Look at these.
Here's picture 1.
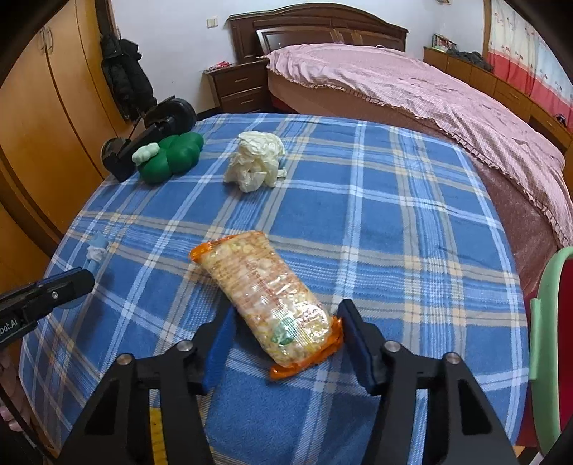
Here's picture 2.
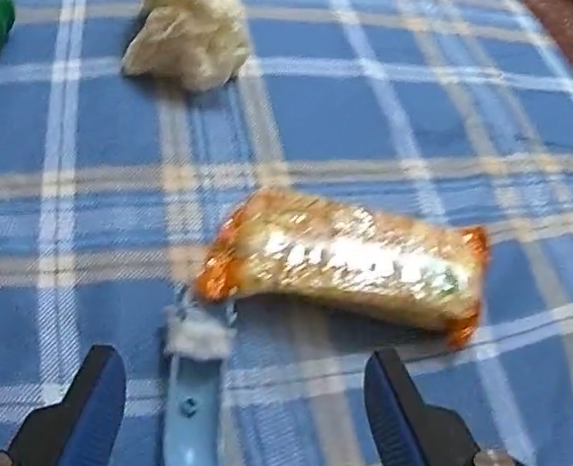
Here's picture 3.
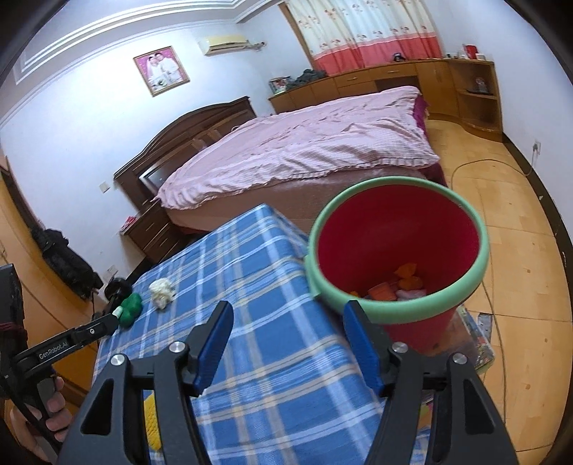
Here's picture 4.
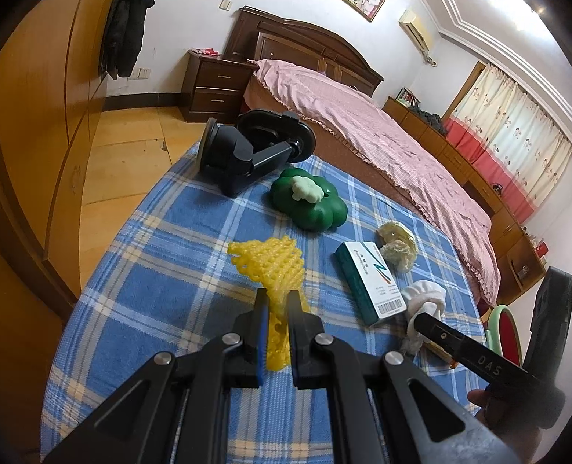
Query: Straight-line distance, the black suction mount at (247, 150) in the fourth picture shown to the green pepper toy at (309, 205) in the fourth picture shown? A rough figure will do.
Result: About 9 centimeters.
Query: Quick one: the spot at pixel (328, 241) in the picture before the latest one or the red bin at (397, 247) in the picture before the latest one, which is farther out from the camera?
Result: I'd go with the red bin at (397, 247) in the picture before the latest one.
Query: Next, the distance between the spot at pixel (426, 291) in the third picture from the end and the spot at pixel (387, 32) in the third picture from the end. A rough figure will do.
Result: roughly 18 centimeters
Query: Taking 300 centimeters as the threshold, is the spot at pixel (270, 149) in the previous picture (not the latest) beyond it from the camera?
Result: no
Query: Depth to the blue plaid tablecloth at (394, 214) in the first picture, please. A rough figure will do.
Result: It's about 16 centimeters away.
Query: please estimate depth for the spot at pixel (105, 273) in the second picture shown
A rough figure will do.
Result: Looks like 18 centimeters.
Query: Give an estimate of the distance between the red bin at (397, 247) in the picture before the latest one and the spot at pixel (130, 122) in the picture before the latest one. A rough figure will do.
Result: approx 251 centimeters
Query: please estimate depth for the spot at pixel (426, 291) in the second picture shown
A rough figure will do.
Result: I'd say 18 centimeters.
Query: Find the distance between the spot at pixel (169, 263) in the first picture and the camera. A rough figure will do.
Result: The depth is 16 centimeters.
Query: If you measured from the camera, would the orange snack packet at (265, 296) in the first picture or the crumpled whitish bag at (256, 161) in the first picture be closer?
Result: The orange snack packet.
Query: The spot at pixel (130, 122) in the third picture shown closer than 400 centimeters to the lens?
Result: yes
